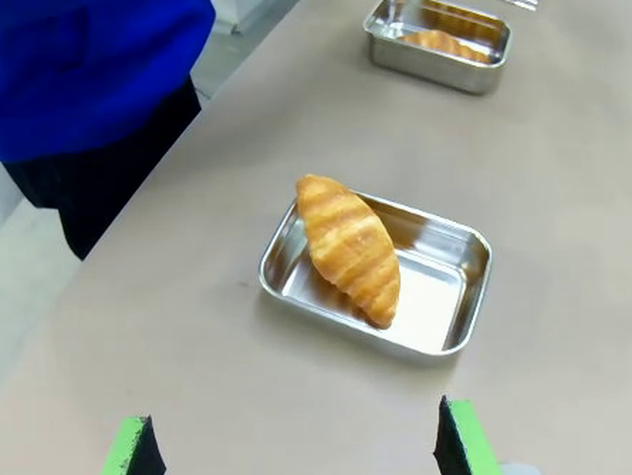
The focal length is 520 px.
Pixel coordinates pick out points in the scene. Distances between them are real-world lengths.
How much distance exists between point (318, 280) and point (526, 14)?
0.59m

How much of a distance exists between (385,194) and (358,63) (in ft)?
0.73

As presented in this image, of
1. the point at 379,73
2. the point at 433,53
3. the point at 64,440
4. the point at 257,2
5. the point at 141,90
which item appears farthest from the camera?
the point at 257,2

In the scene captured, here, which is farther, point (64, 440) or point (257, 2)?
point (257, 2)

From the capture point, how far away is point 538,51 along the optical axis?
686 millimetres

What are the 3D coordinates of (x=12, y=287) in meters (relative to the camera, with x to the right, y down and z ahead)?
(-1.029, 0.160, 1.534)

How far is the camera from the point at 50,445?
396mm

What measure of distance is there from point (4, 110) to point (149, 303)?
0.25 metres

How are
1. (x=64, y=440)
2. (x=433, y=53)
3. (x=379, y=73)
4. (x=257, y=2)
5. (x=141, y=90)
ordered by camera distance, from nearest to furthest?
(x=64, y=440), (x=141, y=90), (x=433, y=53), (x=379, y=73), (x=257, y=2)

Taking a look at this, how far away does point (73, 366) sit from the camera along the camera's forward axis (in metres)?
0.44

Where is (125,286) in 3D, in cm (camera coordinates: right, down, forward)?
(-18.8, 4.7, 48.5)

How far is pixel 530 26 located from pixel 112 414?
779 millimetres

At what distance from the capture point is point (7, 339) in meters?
1.43

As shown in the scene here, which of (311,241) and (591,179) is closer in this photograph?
(311,241)

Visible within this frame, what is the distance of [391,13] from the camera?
27.01 inches

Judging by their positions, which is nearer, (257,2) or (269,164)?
(269,164)

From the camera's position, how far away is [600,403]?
0.41 m

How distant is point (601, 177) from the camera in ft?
1.82

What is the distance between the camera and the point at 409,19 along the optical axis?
69.2 cm

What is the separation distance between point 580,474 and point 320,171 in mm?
401

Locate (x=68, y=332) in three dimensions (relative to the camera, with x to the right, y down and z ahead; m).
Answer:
(-0.241, 0.090, 0.459)

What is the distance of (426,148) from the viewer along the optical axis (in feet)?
1.89

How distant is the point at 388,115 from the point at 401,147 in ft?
0.17
